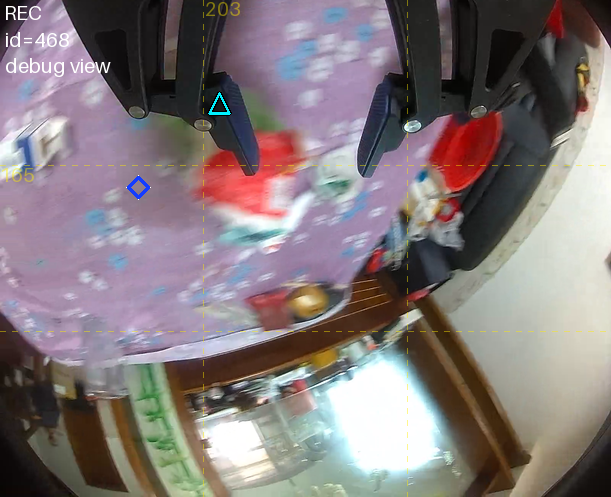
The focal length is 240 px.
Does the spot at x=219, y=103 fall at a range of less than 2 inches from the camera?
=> No
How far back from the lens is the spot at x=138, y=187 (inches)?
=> Roughly 7.7 inches.
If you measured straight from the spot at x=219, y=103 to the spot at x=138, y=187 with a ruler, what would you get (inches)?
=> Straight line: 7.6 inches.
